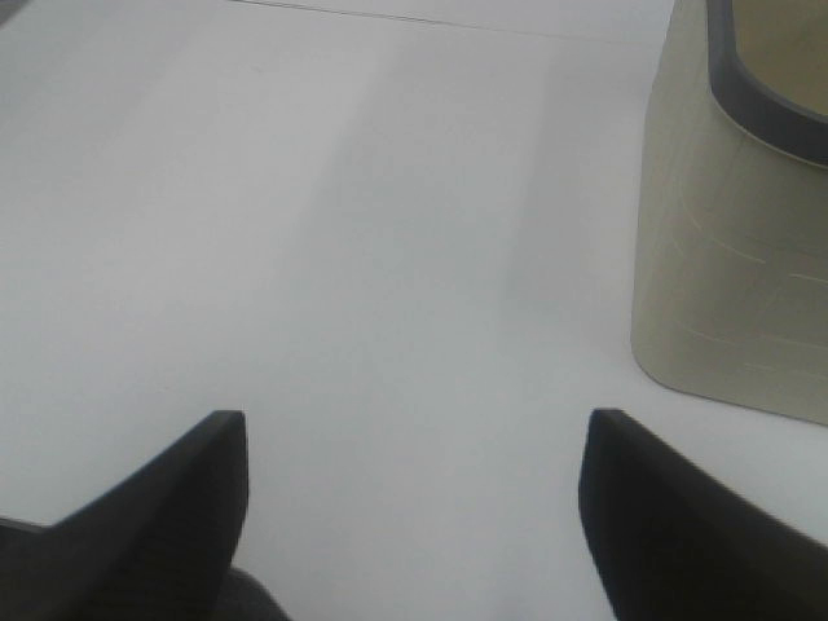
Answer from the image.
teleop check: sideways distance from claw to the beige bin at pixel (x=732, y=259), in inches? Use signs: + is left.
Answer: -6.1
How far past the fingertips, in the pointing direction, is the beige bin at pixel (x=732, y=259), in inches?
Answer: 7.5
